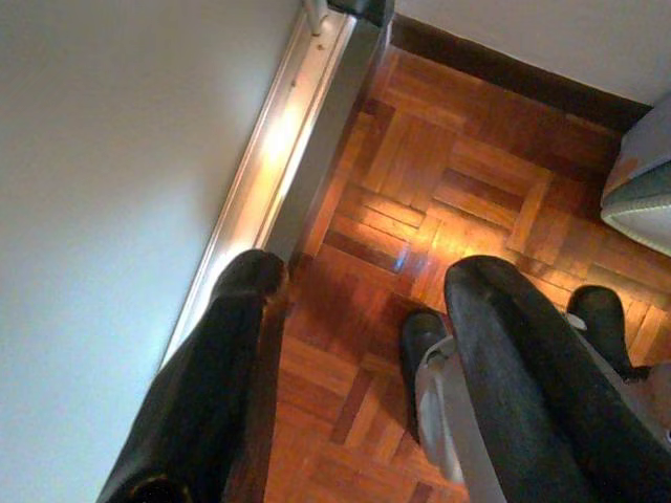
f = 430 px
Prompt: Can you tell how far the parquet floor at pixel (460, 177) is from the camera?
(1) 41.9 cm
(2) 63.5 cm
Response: (2) 63.5 cm

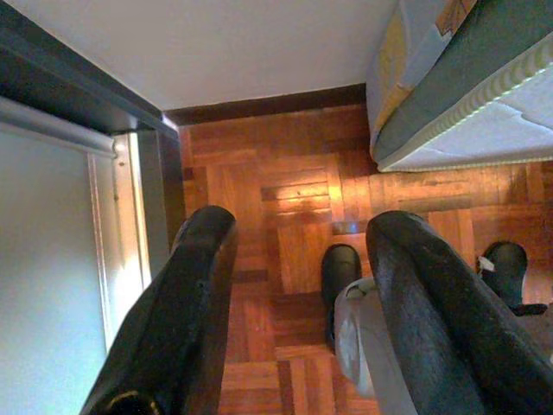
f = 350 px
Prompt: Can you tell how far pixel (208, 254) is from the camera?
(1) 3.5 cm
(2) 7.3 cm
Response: (2) 7.3 cm

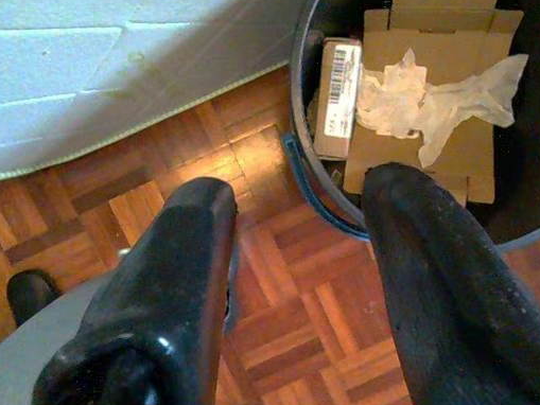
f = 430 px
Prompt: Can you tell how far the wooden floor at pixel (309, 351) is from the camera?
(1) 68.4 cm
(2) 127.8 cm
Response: (1) 68.4 cm

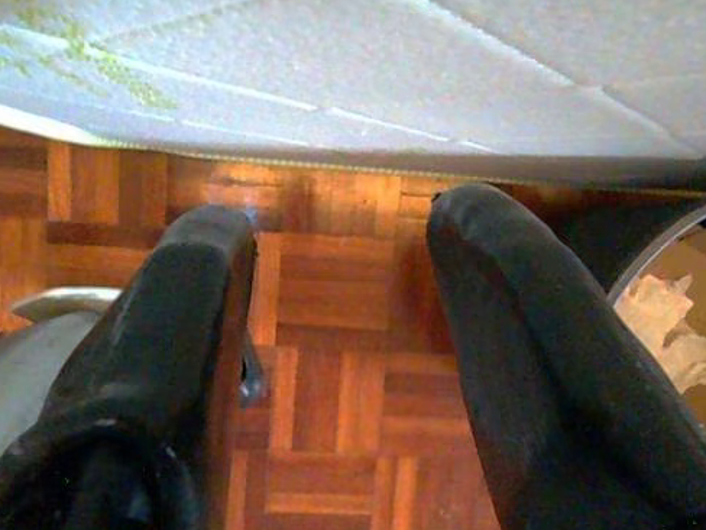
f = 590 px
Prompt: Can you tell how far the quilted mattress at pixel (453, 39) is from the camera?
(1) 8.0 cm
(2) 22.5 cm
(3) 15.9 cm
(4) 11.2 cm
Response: (3) 15.9 cm

